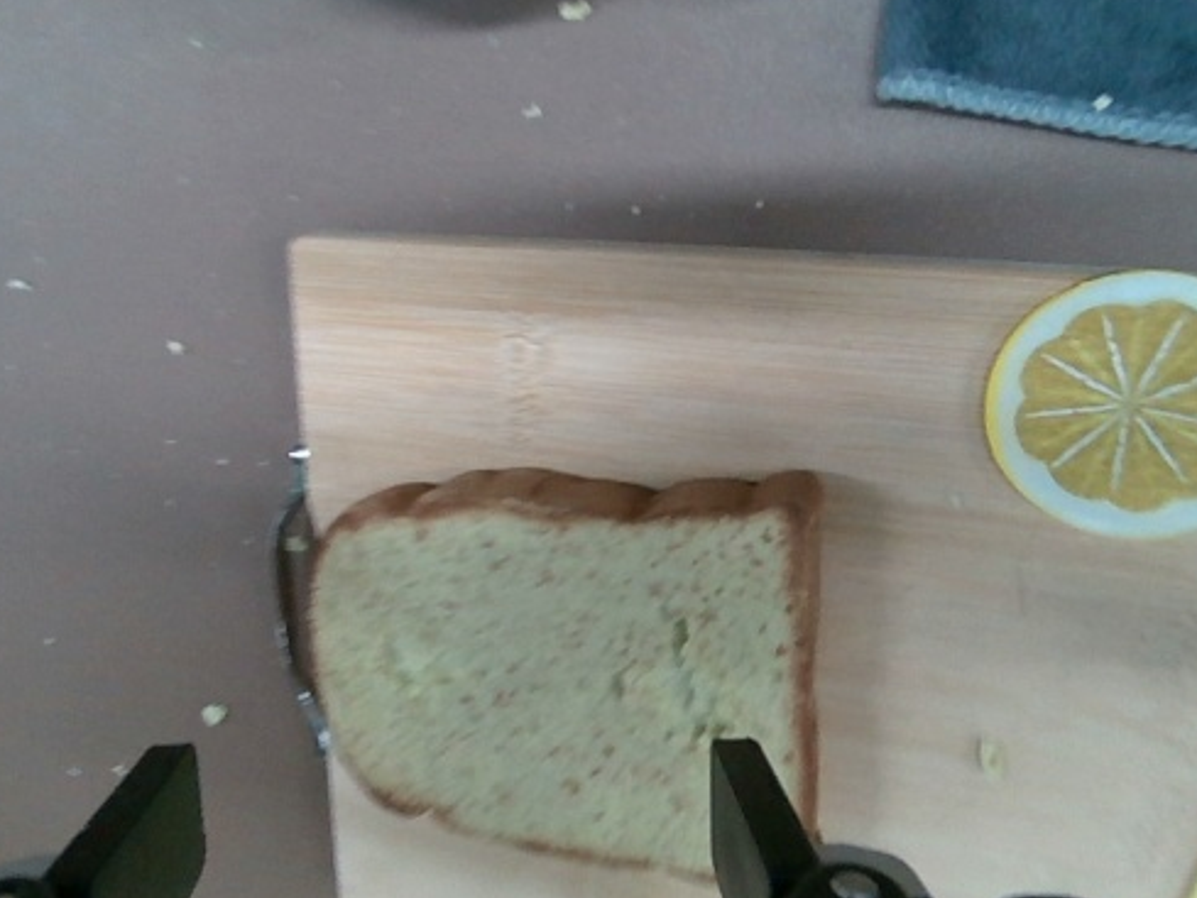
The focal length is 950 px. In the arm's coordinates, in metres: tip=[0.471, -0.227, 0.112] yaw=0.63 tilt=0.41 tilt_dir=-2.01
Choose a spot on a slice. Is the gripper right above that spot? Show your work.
Slice: pixel (564, 669)
Going straight down, the gripper lands at: (589, 560)
Error right in the picture ≈ -0.007 m
Error up in the picture ≈ -0.033 m
Picture right, in the arm's axes = (cos(yaw), sin(yaw)) = (cos(0.63), sin(0.63)) = (0.808, 0.589)
Picture up, in the arm's axes = (-sin(yaw), cos(yaw)) = (-0.589, 0.808)
Move = error right × picture right + error up × picture up = -0.007 × (0.808, 0.589) + (-0.033) × (-0.589, 0.808) = (0.014, -0.031) m
Goal = tip + move = (0.471, -0.227) + (0.014, -0.031) = (0.485, -0.258) m
Distance to move = √(0.014² + (-0.031)²) = 0.034 m
Lined up (within 0.02 m)? 0.034 ≥ 0.02, so no
